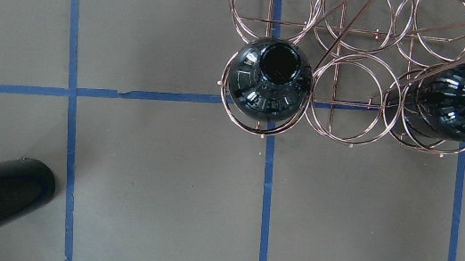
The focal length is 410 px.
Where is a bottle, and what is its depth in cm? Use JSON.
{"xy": [270, 77], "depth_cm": 24.9}
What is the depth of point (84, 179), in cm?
51.1
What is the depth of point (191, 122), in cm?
50.6
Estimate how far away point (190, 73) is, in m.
0.501
